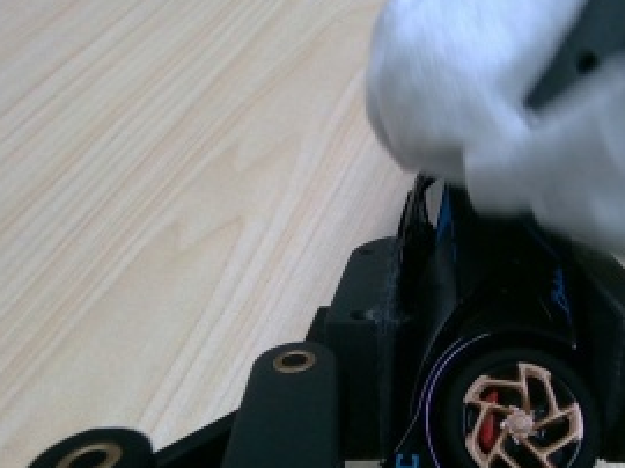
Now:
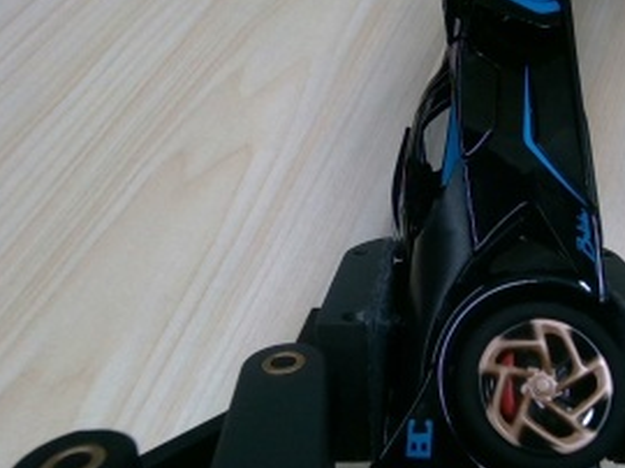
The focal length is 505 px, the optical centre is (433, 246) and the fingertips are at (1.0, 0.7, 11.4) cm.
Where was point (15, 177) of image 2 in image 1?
[14, 247]
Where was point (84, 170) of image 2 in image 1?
[81, 240]
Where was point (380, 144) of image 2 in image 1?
[366, 218]
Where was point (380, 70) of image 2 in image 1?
[367, 147]
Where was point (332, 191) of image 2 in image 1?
[318, 262]
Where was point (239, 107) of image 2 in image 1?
[232, 181]
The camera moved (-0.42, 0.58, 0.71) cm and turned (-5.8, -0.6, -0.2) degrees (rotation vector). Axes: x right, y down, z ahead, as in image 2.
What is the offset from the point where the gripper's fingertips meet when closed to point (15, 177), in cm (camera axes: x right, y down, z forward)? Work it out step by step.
In image 1: (14, 247)
Lens distortion: small, but the parallax is too slight for a reliable depth
Depth by eye ≈ 17.2 cm
Right of the camera ≈ -14.4 cm
Down from the camera ≈ -2.4 cm
From the fingertips = (right, down, depth) − fingertips = (-14.4, -2.4, 17.2) − (1.0, 0.7, 11.4) = (-15.4, -3.1, 5.8) cm
If I closed now, would that point be between the fingertips? no
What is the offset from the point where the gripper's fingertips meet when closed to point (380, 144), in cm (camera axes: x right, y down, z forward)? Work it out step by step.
In image 1: (366, 218)
Lens distortion: small
Corrected for the turn = (366, 218) rotated by (5.8, 0.6, 0.2) degrees = (371, 166)
Disparity in y = 166 − 144 = 22 px
Pixels from centre = 166 − 246 = -80 px
Depth = (focal length × move down − pixels from centre × move ahead) / disparity = (505 × 0.58 − (-80) × 0.71) / 22 = (292.9 − (-56.8)) / 22 = 349.7 / 22 = 15.9 cm
Right of the camera = (x − centre x) × depth / focal length = (380 − 433) × 15.9 / 505 = -1.7 cm
Down from the camera = (y − centre y) × depth / focal length = (144 − 246) × 15.9 / 505 = -3.2 cm
From the fingertips = (right, down, depth) − fingertips = (-1.7, -3.2, 15.9) − (1.0, 0.7, 11.4) = (-2.7, -3.9, 4.5) cm
If I closed now, would that point be between the fingertips? no
